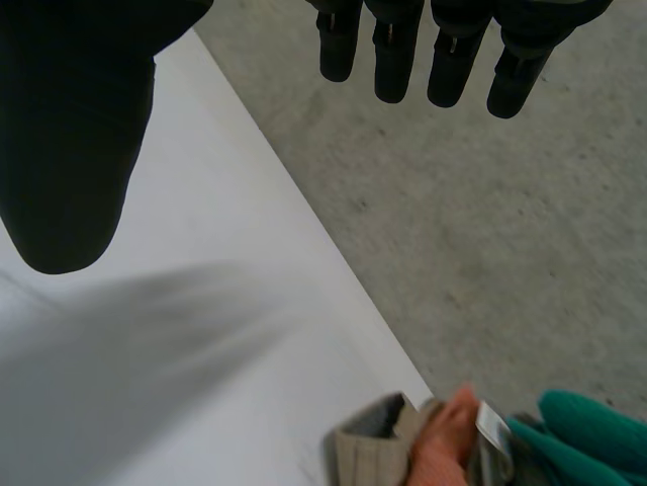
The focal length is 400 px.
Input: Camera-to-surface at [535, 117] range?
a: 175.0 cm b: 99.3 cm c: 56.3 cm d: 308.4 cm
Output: c
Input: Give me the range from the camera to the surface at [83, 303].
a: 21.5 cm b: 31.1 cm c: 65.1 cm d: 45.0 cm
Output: a
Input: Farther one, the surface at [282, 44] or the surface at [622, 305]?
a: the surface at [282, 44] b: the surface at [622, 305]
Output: a
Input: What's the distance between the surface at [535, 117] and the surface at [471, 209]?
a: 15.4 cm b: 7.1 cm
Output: a
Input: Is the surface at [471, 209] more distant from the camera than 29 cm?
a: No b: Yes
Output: b
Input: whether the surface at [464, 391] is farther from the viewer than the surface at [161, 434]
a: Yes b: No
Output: a
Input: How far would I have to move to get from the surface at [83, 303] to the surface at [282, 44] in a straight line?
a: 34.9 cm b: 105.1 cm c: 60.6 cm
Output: c
